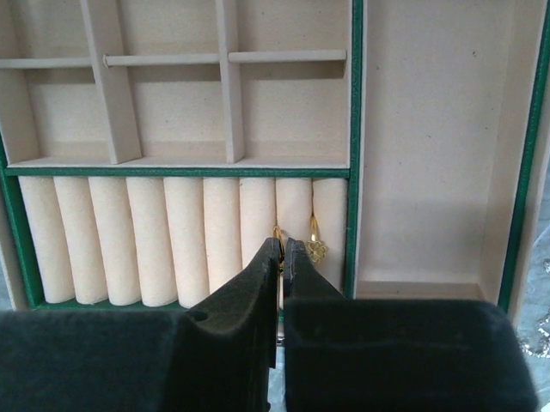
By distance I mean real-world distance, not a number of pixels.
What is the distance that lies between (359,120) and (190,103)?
0.239ft

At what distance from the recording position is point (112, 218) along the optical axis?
0.548 ft

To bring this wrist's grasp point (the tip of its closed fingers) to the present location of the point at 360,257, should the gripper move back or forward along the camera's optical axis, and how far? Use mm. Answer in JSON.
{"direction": "forward", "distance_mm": 23}

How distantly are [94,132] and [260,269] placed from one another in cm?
11.1

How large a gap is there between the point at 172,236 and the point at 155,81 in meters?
0.066

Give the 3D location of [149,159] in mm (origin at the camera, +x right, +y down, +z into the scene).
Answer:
(-54, -20, 166)

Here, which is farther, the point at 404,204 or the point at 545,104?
the point at 404,204

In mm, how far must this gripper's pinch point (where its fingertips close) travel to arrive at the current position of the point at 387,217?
50

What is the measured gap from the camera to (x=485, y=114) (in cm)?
14.7

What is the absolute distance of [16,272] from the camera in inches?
6.96

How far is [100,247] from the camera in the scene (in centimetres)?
17.3

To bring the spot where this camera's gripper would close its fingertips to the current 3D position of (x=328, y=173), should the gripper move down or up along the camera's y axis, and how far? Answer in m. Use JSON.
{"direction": "up", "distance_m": 0.031}

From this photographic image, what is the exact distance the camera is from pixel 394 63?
0.147 m

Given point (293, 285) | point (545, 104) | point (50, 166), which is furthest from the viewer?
point (50, 166)

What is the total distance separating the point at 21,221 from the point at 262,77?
124mm

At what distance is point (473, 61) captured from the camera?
0.466 ft

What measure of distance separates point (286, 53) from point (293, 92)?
0.062 ft

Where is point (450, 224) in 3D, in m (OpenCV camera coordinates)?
(0.079, 0.008, 0.162)

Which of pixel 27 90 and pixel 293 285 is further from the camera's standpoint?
pixel 27 90

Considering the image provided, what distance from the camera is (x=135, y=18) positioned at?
154 mm

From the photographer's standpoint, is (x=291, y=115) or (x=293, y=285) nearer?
(x=293, y=285)

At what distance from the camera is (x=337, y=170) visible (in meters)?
0.144

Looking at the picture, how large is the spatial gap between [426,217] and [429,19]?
0.268 ft

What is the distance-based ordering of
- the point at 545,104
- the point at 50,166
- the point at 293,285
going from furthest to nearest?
1. the point at 50,166
2. the point at 545,104
3. the point at 293,285

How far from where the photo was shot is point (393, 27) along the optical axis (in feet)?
0.467

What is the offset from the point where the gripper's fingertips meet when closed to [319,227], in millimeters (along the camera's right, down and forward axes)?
(14, -9, 6)

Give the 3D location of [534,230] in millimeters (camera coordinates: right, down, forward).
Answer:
(101, 10, 138)
